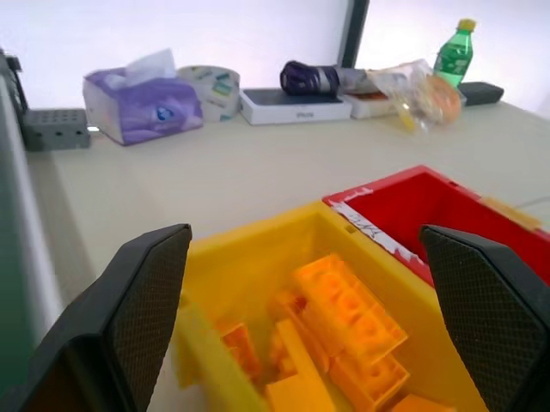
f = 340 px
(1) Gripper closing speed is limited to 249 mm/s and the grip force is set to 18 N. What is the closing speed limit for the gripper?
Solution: 249 mm/s
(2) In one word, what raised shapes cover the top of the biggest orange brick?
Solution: Studs
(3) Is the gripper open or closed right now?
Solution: The gripper is open, with a wide gap between its two fingers.
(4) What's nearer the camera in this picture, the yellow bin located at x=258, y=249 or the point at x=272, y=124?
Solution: Between the yellow bin located at x=258, y=249 and the point at x=272, y=124, the one that comes first in depth is the yellow bin located at x=258, y=249.
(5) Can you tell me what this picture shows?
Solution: A gripper's two dark fingers reach toward a yellow bin of orange toy bricks beside a red bin, with tissues, a white box, a green bottle and other items further back on a pale table.
